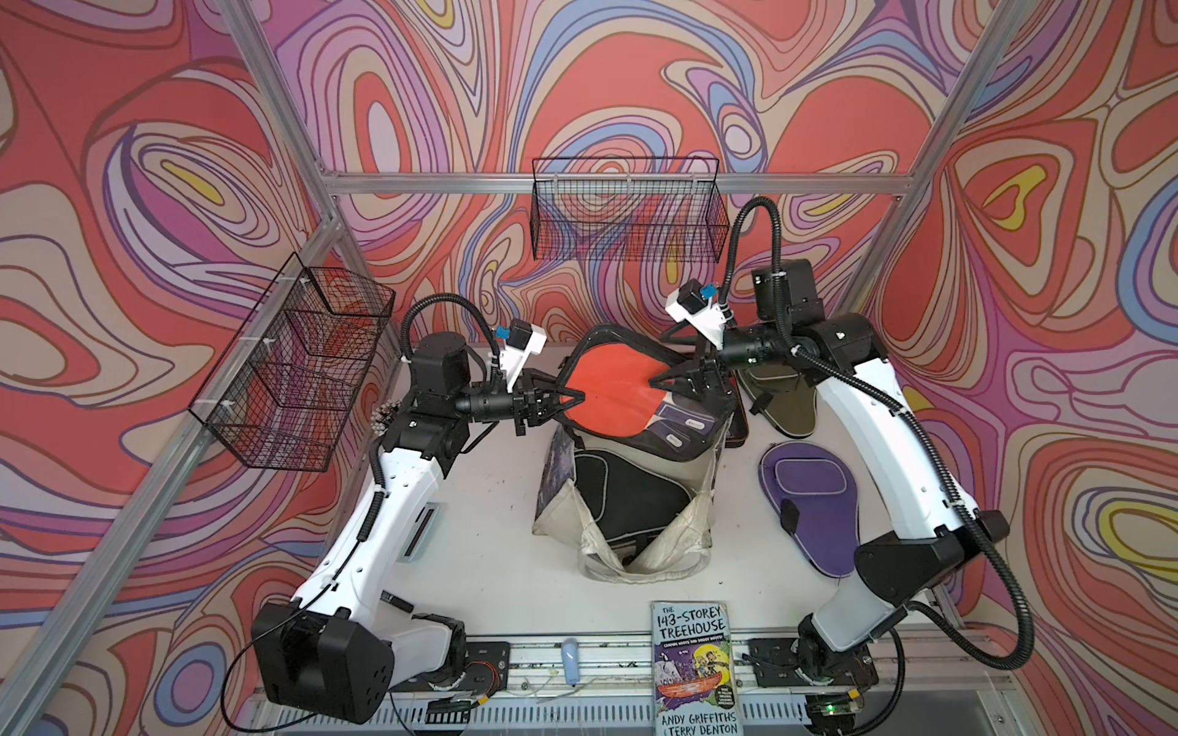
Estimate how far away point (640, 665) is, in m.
0.76
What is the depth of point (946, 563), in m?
0.41
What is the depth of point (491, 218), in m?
0.99
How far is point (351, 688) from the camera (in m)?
0.39
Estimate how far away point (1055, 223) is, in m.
0.64
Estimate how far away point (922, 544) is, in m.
0.43
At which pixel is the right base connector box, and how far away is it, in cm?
(827, 713), 71.6 cm
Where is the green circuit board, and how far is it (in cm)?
(444, 711), 72.1 cm
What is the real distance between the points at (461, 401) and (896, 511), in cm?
51.1
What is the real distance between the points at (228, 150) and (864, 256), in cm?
125.1
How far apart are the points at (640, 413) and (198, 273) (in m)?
0.66
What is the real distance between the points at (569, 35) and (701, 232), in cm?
41.2
